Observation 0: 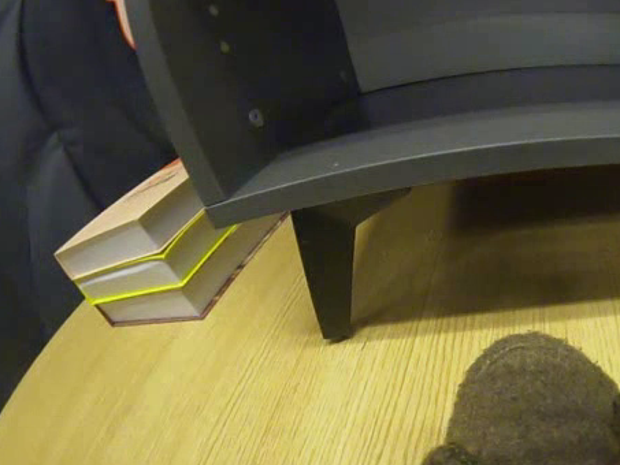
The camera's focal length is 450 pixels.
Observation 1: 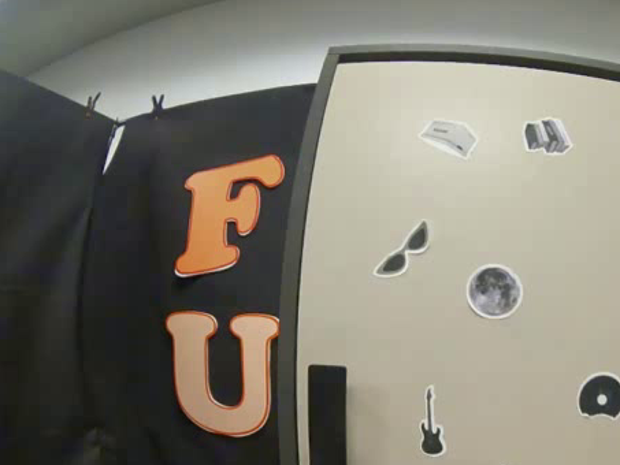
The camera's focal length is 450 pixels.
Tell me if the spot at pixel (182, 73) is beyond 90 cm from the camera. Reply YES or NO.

YES

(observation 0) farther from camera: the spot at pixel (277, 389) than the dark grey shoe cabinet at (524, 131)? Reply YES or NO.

YES

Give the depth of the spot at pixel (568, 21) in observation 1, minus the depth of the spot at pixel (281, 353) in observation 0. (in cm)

91.5 cm

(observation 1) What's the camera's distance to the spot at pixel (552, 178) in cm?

about 40.0 cm

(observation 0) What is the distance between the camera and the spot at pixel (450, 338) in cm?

about 24.6 cm

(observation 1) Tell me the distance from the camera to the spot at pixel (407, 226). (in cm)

about 43.2 cm

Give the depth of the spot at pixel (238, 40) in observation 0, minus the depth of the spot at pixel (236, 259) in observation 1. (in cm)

-85.0 cm

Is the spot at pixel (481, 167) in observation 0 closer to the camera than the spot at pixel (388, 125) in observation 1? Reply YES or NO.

YES

